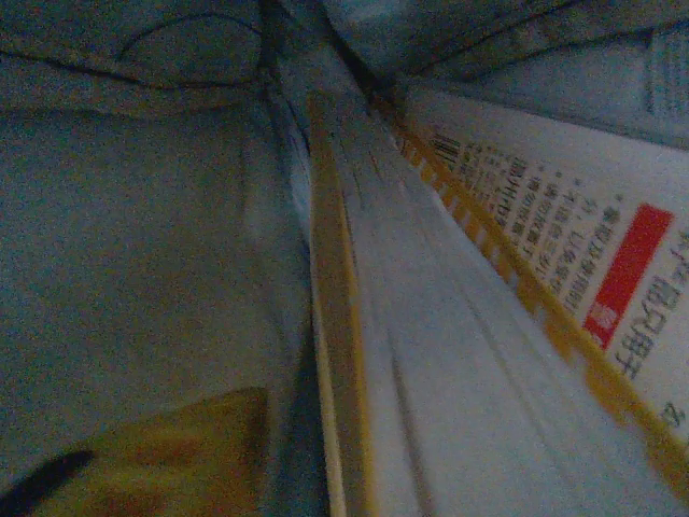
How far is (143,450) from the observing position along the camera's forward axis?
0.066 m

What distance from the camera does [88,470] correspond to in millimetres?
59

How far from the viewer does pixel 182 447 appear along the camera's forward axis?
0.072 meters

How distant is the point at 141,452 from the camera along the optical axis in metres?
0.065

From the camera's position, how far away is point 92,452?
0.064 meters

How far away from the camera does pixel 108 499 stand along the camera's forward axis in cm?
5.6

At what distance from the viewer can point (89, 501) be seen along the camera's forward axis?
53mm

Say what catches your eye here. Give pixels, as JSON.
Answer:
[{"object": "book", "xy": [452, 355]}]
